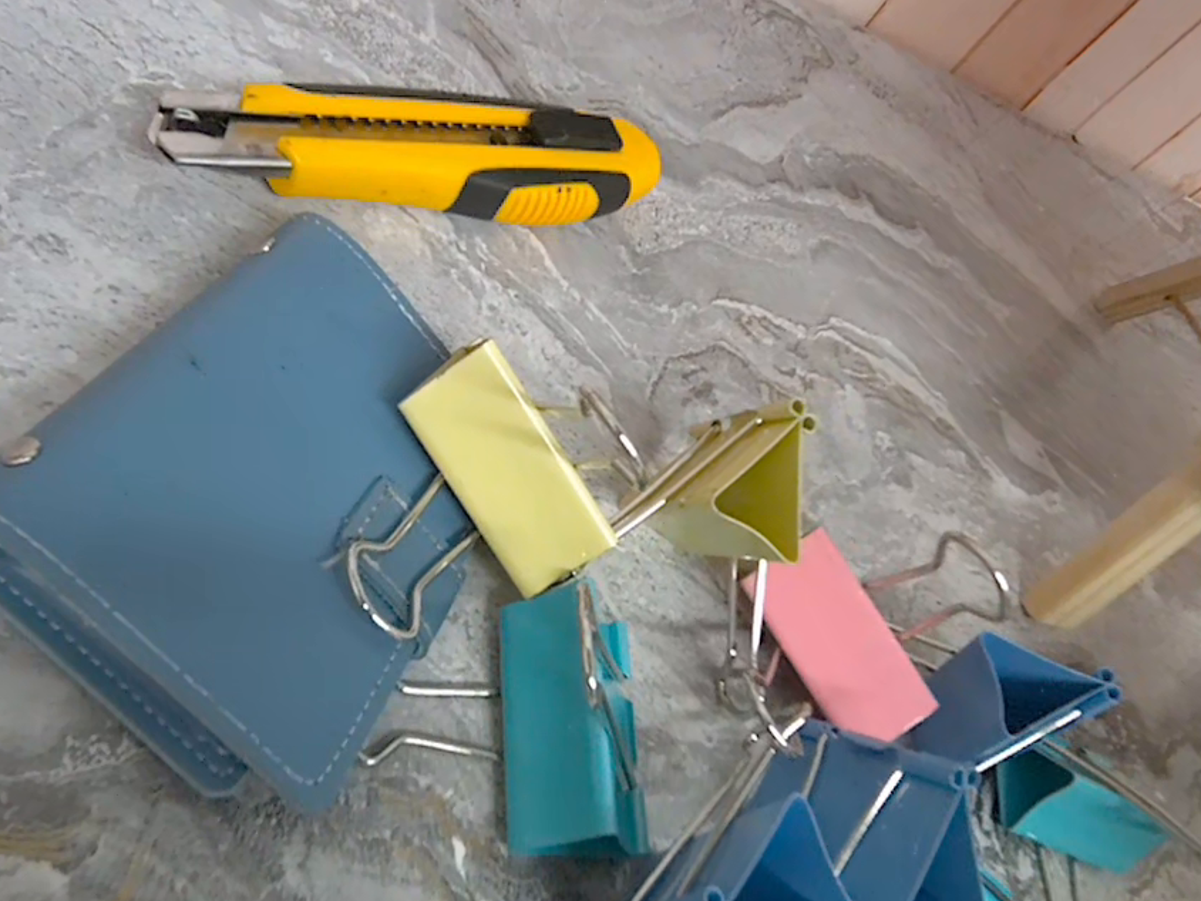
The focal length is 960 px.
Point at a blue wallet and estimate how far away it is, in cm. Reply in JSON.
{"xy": [155, 533], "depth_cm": 16.6}
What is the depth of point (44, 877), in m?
0.157
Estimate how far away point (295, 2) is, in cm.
27.4
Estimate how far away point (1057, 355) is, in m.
0.418
